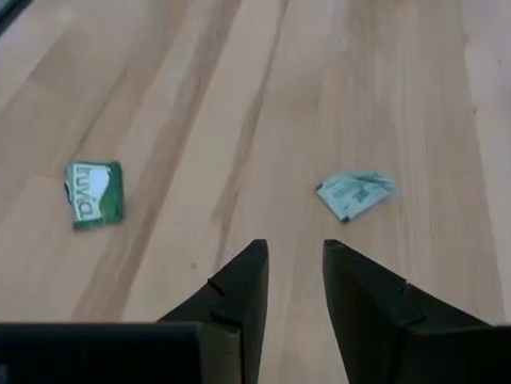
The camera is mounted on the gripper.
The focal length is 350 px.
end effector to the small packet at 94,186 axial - 4.6 in
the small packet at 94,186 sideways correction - 4.7 in left
